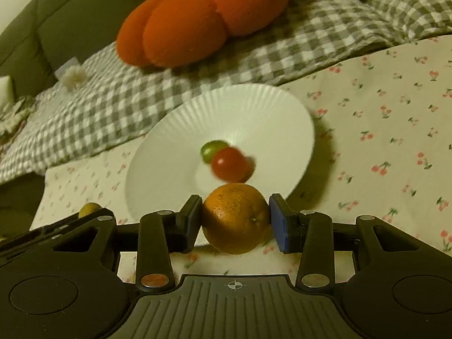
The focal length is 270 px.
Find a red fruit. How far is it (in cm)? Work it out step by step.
Pixel: (230, 166)
Edge pixels: (211, 164), (248, 164)
Apparent size = 248 - 211 = 37 px
Real size: about 3.8 cm
Depth = focal length * real size / apparent size = 270 * 3.8 / 37 = 27.7 cm
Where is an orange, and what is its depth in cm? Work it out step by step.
Pixel: (236, 213)
Edge pixels: (235, 183), (235, 254)
Apparent size = 254 - 183 = 71 px
Real size: about 3.4 cm
Depth = focal length * real size / apparent size = 270 * 3.4 / 71 = 12.9 cm
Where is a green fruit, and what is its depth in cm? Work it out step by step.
Pixel: (210, 148)
Edge pixels: (202, 158), (221, 140)
Apparent size = sqrt((221 - 202)^2 + (158 - 140)^2) = 26 px
Real size: about 2.9 cm
Depth = focal length * real size / apparent size = 270 * 2.9 / 26 = 30.1 cm
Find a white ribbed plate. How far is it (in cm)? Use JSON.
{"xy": [261, 120], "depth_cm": 31.0}
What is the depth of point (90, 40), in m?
0.874
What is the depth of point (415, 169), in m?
0.207
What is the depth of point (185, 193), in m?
0.291
